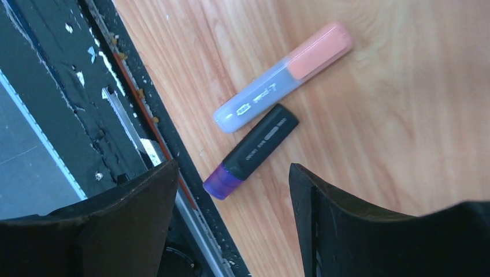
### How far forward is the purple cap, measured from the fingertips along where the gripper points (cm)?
3.0 cm.

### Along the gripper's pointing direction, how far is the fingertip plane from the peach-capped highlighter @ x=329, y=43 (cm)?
7.2 cm.

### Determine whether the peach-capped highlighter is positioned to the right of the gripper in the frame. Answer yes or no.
Yes.

